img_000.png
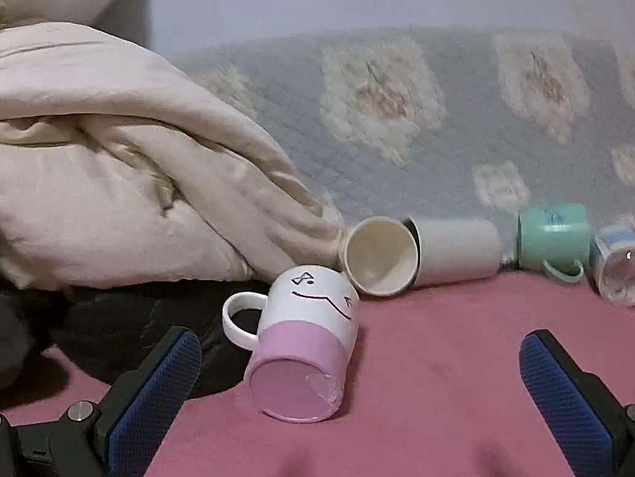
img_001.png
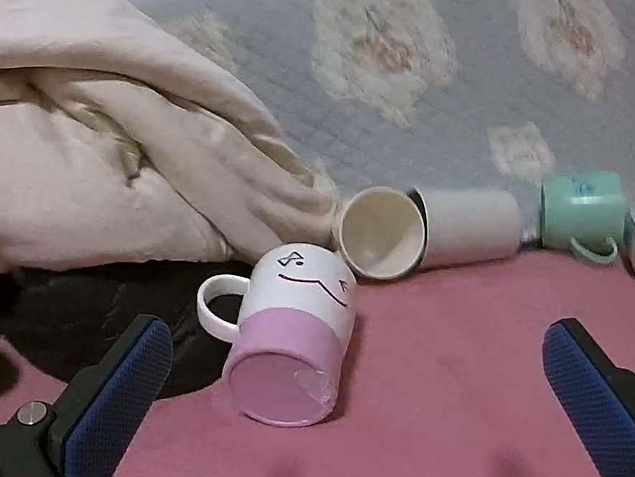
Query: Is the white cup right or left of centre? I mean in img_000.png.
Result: right
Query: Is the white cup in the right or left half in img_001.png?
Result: right
